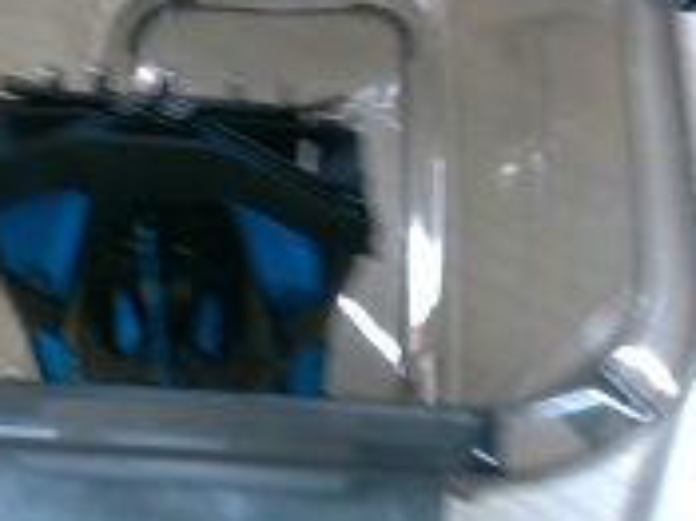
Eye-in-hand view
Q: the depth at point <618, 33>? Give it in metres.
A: The depth is 0.168m.
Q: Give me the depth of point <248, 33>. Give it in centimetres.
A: 32.6cm.
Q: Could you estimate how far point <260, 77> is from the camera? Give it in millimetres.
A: The camera is 318mm from point <260, 77>.
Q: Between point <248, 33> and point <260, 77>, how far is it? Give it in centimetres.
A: I get 2.1cm.
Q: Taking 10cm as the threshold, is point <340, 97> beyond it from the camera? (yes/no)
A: Yes
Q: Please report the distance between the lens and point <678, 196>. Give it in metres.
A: I'd estimate 0.149m.
